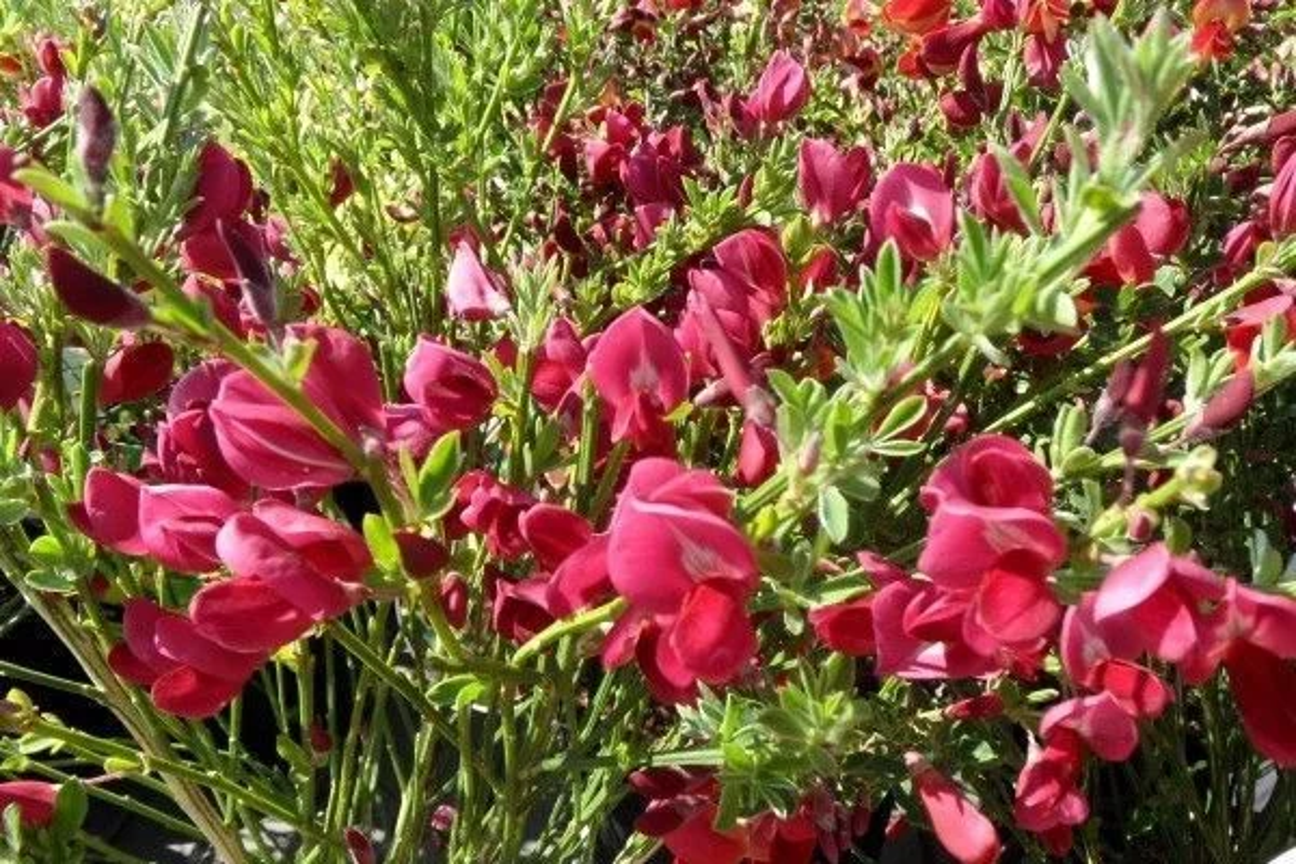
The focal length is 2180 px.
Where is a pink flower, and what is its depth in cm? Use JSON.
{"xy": [279, 577], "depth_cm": 26.5}
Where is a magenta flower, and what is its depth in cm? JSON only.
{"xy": [284, 430], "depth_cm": 26.8}
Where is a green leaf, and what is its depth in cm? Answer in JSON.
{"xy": [439, 476], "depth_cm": 26.3}
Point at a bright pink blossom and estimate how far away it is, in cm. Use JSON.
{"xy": [912, 210], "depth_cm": 33.6}
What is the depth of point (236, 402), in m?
0.269
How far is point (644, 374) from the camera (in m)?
0.307
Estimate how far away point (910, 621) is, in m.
0.263
